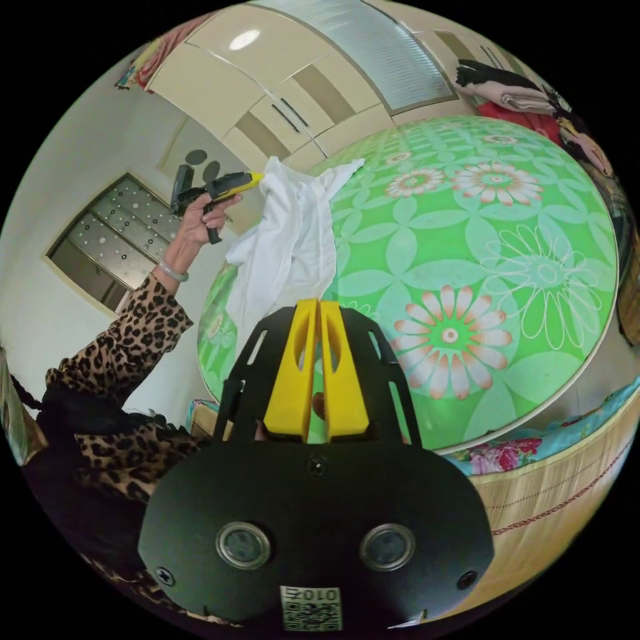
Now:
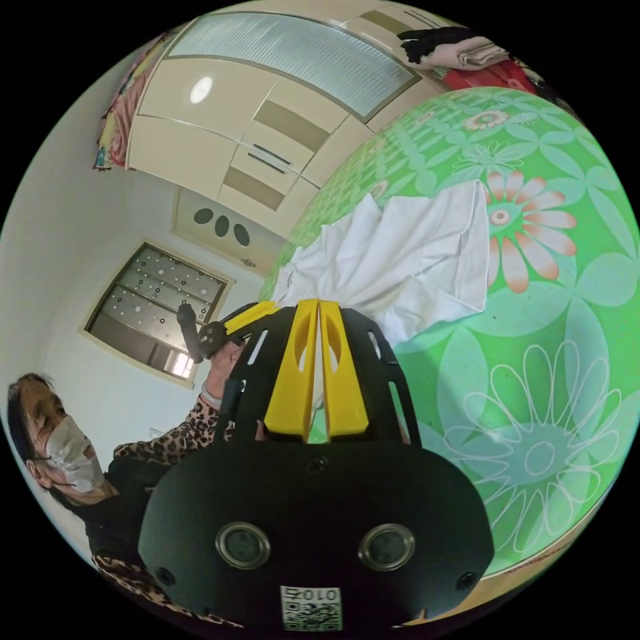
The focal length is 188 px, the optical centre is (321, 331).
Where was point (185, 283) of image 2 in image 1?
[156, 221]
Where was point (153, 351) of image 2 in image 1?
[109, 289]
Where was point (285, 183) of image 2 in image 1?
[295, 142]
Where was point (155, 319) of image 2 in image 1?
[117, 253]
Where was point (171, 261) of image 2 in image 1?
[148, 197]
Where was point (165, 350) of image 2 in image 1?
[121, 289]
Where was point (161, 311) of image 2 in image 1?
[125, 246]
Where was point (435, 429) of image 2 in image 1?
[472, 261]
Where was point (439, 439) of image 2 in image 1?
[477, 266]
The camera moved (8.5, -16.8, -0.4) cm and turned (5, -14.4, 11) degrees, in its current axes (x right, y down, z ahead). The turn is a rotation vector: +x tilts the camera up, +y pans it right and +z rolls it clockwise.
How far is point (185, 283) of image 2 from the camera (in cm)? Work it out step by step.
Match in image 1: (156, 221)
Lens distortion: too large to triangulate
Depth by eye ≈ 234.7 cm
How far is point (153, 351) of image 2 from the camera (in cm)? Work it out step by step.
Match in image 1: (109, 289)
Lens distortion: too large to triangulate
Depth by eye ≈ 187.8 cm
